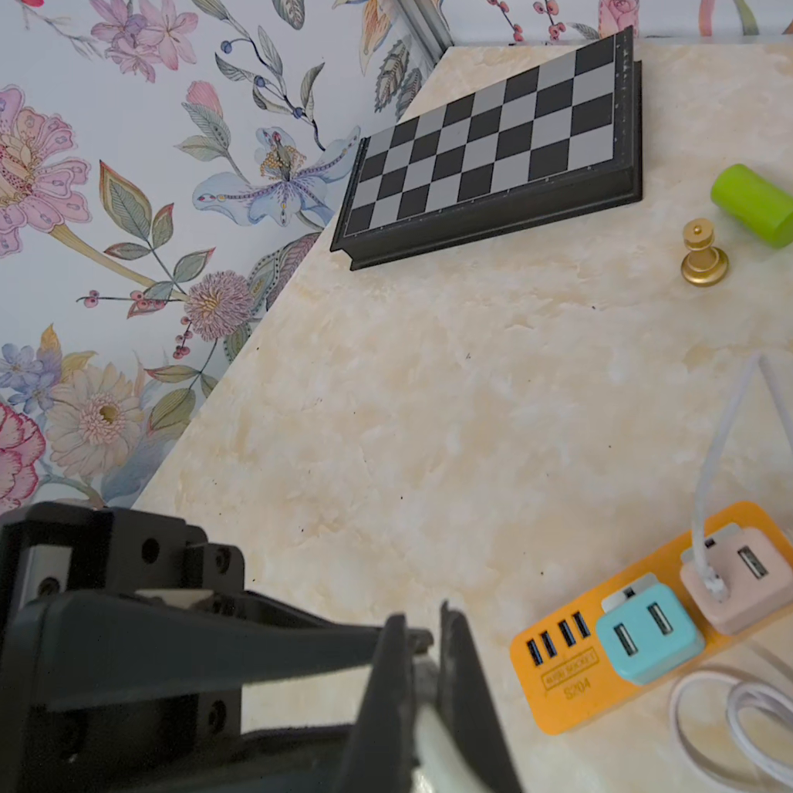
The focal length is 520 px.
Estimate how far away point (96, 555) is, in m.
0.135
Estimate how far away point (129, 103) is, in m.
0.541
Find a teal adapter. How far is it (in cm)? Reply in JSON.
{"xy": [652, 639], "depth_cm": 22.8}
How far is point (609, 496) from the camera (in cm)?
33.8
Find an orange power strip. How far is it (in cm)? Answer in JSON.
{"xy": [575, 688], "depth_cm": 27.6}
